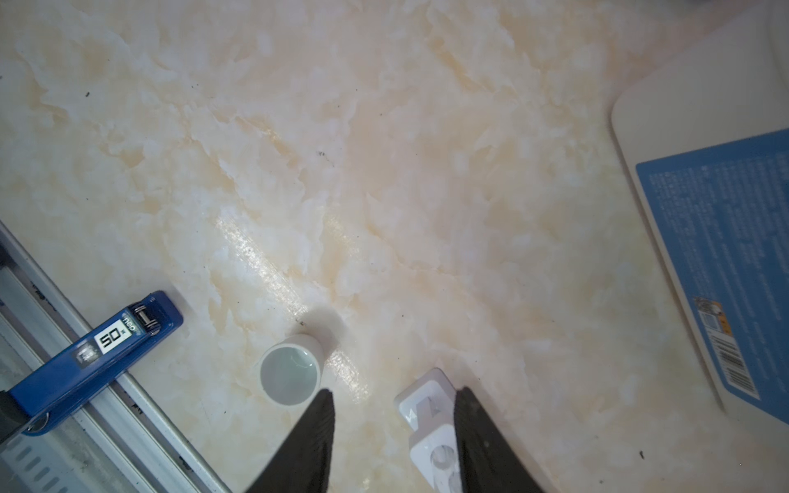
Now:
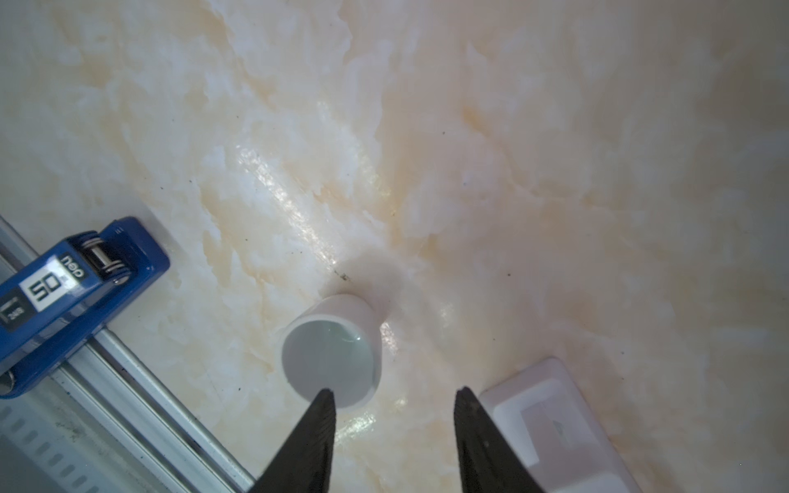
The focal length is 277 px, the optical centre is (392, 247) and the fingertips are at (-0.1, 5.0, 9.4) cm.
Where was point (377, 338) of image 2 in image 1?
[323, 364]
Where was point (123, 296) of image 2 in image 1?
[147, 346]
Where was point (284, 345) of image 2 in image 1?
[261, 371]
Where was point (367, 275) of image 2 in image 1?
[316, 321]
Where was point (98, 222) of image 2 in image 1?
[137, 295]
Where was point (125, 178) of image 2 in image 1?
[160, 266]
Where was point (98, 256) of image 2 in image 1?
[142, 317]
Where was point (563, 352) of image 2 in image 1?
[441, 364]
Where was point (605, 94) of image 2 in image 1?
[439, 217]
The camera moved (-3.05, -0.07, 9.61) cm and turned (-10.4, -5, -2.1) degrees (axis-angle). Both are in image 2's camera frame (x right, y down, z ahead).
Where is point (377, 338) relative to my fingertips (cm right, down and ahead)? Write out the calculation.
Match in image 1: (323, 364)
Lens distortion: small, but non-square pixels can throw off triangulation
Depth by eye ≈ 13.1 cm
Right of the camera ≈ -0.7 cm
Down from the camera ≈ 4.1 cm
From the fingertips = (right, down, depth) − fingertips = (-0.7, 4.1, 13.1) − (-0.1, 5.0, 9.4) = (-0.6, -0.9, 3.7) cm
Between the fingers? no
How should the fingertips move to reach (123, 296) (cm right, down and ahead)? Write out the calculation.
Match in image 1: (147, 346)
Lens distortion: small
Without the rotation = (147, 346) rotated by (10.4, 5, 2.1) degrees = (194, 280)
Parallax in x = 194 − 123 = 71 px
Pixels from centre = 194 − 392 = -198 px
Depth = (focal length × move right − pixels from centre × move ahead) ÷ parallax = (277 × (-3.05) − (-198) × 9.61) ÷ 71 = (-844.85 − (-1902.78)) ÷ 71 = 1057.93 ÷ 71 = 14.9 cm
Right of the camera ≈ -14.6 cm
Down from the camera ≈ 2.5 cm
From the fingertips = (right, down, depth) − fingertips = (-14.6, 2.5, 14.9) − (-0.1, 5.0, 9.4) = (-14.5, -2.5, 5.5) cm
Between the fingers? no
